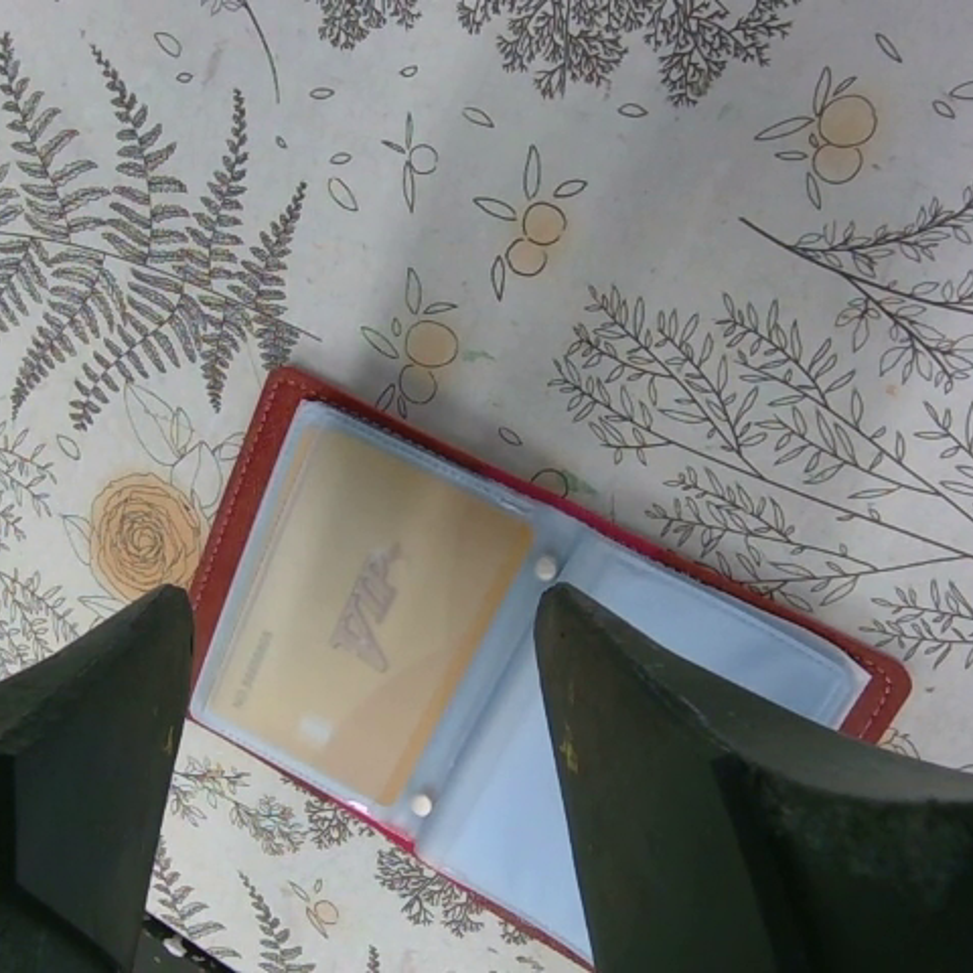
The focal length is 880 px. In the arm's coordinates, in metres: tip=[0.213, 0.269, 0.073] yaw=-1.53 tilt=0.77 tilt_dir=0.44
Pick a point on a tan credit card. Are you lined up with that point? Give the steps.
Tan credit card: pixel (392, 562)
Going straight down, the gripper lands at: (455, 533)
Error right in the image ≈ -0.015 m
Error up in the image ≈ -0.008 m
Image right, in the arm's axes = (cos(yaw), sin(yaw)) = (cos(-1.53), sin(-1.53)) = (0.041, -0.999)
Image up, in the arm's axes = (-sin(yaw), cos(yaw)) = (0.999, 0.041)
Move = error right * image right + error up * image up = -0.015 * (0.041, -0.999) + (-0.008) * (0.999, 0.041) = (-0.009, 0.015) m
Goal = tip + move = (0.213, 0.269) + (-0.009, 0.015) = (0.204, 0.284) m
Distance to move = sqrt((-0.009)^2 + 0.015^2) = 0.017 m
Lined up (within 0.02 m)? 0.017 < 0.02, so yes
